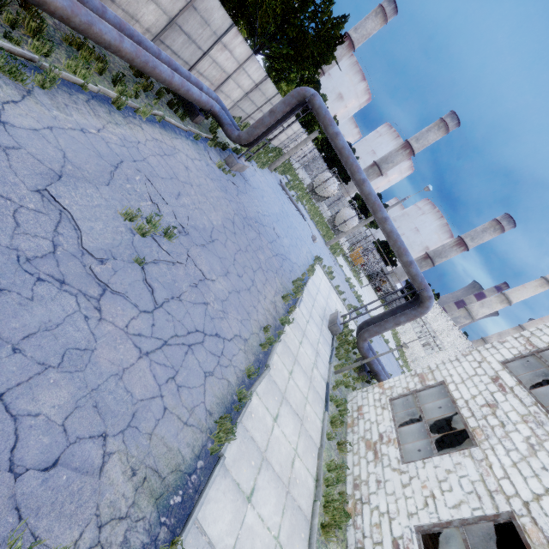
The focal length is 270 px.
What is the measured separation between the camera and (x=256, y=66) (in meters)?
17.0

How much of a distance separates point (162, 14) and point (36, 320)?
12.8m

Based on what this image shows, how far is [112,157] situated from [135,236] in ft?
7.66

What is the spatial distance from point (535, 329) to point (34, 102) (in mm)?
15696

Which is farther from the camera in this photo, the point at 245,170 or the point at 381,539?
the point at 245,170

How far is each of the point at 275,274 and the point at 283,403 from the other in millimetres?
5828

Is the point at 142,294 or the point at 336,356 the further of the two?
the point at 336,356

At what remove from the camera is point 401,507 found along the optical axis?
279 inches

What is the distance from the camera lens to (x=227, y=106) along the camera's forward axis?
1931 centimetres

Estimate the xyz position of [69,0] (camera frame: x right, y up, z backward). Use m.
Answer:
(-4.60, 6.16, -6.17)

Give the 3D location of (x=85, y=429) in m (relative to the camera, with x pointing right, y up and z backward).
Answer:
(-2.49, -2.04, -3.62)

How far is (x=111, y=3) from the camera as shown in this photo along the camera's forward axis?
935 centimetres

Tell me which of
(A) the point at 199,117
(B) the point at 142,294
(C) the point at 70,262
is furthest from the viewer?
(A) the point at 199,117

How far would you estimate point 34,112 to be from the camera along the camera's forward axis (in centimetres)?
546

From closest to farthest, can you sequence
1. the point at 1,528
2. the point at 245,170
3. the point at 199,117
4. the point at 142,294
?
the point at 1,528
the point at 142,294
the point at 199,117
the point at 245,170

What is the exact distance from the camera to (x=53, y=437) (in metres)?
3.31

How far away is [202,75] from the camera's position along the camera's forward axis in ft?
49.4

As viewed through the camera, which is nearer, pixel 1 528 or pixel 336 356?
pixel 1 528

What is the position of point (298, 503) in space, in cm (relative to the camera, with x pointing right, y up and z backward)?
(56, -527, -631)

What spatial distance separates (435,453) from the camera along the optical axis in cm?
787

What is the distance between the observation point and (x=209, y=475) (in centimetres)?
477

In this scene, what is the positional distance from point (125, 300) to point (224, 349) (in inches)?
104

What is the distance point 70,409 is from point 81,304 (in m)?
1.55
